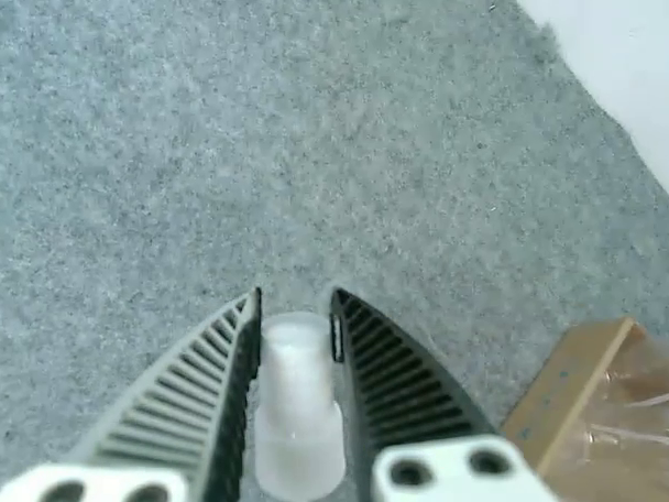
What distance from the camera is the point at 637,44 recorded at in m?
0.391

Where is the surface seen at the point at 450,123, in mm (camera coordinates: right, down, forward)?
(82, -90, 354)

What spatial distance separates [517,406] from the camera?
30.9 cm

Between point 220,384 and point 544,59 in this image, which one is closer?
point 220,384

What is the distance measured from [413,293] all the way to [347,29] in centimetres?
19.1

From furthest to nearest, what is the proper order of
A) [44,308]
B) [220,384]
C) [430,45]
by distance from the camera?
[430,45]
[44,308]
[220,384]

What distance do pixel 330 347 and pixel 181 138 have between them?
21.0 cm

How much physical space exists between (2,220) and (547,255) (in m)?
0.339

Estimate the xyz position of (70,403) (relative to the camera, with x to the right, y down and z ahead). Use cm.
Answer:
(-13.4, 7.8, 25.2)

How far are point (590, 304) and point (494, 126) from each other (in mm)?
144

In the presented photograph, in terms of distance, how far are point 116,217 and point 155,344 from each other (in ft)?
0.247

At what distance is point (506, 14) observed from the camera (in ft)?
1.299

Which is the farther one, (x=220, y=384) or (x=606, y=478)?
(x=606, y=478)

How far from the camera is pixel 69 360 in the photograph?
257 mm

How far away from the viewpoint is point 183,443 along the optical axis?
0.084 metres

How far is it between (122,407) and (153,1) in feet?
1.013

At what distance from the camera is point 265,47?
1.080 feet

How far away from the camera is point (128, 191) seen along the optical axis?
28.5 cm

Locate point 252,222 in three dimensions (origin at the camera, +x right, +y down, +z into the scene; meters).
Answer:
(-0.048, -0.016, 0.292)

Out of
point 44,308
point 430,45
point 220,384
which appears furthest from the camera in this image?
point 430,45

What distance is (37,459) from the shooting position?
9.50 inches

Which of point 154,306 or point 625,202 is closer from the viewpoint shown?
point 154,306

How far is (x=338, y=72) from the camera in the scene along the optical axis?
1.107 ft
